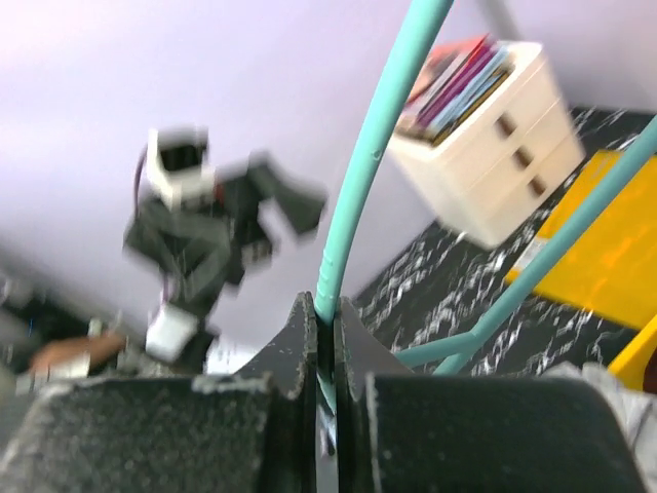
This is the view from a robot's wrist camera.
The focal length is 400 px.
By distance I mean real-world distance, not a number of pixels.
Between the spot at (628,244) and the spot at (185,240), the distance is 0.653 metres.
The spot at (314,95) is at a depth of 0.796 metres.
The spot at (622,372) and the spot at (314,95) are 0.675 metres apart.
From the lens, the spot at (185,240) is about 0.339 metres away.
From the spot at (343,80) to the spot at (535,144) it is 0.385 metres.
